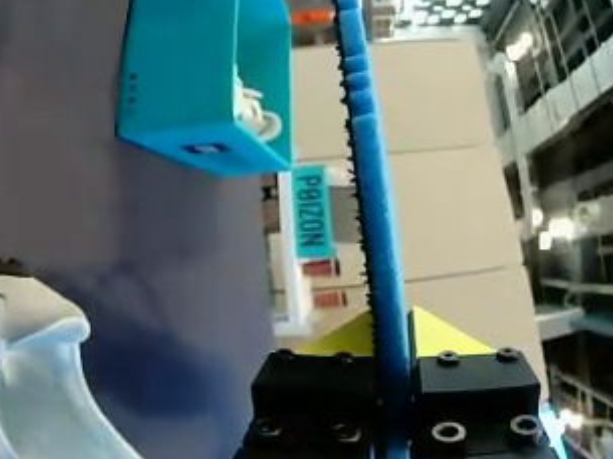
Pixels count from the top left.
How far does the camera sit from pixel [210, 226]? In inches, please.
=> 27.9
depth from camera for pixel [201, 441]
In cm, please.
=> 55.0
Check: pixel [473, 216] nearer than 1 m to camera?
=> Nope.
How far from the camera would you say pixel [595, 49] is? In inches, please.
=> 216.3
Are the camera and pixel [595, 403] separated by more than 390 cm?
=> Yep.
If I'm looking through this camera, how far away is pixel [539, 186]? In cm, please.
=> 768.1
